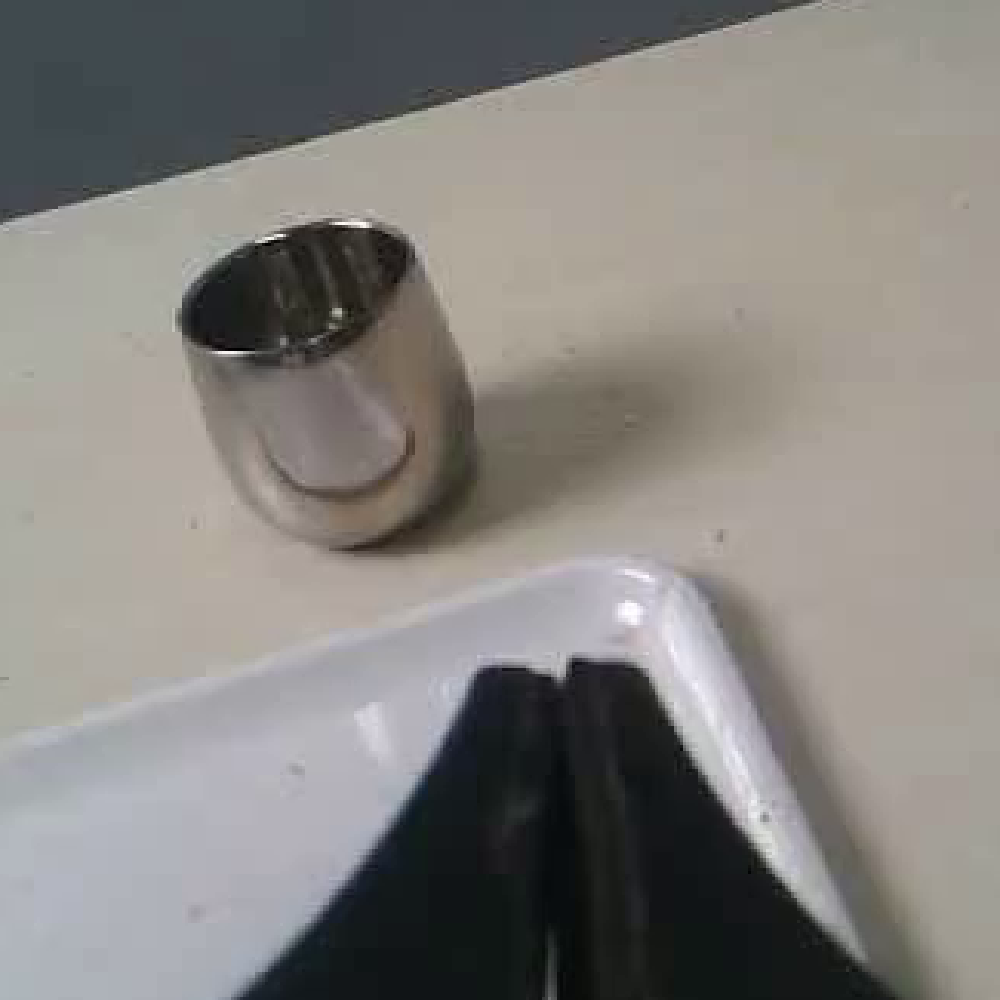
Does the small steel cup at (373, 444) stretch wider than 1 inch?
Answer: Yes.
